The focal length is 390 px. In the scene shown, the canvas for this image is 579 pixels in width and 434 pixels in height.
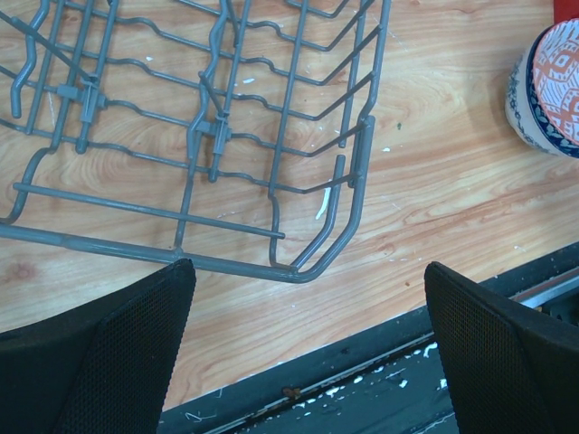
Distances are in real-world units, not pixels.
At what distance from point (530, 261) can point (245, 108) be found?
0.317m

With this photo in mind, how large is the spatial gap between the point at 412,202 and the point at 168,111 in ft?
0.678

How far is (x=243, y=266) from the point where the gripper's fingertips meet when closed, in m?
0.053

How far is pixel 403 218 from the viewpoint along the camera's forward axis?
0.328 m

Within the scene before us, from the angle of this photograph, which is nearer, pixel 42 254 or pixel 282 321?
pixel 42 254

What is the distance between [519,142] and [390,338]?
232 mm

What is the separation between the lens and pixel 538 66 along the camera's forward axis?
31.0 centimetres

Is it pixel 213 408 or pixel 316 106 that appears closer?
pixel 213 408

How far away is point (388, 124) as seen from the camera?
330mm

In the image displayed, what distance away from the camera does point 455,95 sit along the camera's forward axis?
353 millimetres

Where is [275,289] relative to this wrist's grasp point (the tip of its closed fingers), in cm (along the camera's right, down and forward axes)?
(-1.7, 3.4, 14.3)

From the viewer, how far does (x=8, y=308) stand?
243 mm

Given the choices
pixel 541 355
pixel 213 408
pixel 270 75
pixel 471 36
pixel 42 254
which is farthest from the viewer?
pixel 471 36

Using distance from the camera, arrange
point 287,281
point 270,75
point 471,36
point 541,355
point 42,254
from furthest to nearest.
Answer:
point 471,36 → point 270,75 → point 42,254 → point 287,281 → point 541,355

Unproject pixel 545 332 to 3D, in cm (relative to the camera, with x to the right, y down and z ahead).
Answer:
(5.3, 2.4, 7.8)

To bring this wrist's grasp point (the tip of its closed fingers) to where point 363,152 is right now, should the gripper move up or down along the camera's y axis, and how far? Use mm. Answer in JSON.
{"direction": "up", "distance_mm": 55}

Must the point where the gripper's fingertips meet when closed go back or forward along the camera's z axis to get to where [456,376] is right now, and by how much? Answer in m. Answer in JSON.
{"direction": "back", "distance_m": 0.037}

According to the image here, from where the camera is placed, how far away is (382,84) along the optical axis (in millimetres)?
330

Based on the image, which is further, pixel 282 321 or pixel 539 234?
pixel 539 234

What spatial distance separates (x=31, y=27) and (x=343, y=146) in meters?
0.218

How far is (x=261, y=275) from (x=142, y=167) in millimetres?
129

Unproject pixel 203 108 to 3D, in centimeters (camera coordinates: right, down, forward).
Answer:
(-6.1, -7.7, 28.1)

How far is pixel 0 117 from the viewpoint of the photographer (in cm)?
24.8

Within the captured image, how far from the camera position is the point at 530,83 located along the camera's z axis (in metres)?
0.308

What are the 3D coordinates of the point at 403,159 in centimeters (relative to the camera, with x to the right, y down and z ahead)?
(9.8, -4.9, 33.2)

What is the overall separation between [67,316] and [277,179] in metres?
0.215

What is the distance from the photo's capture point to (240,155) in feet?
0.952
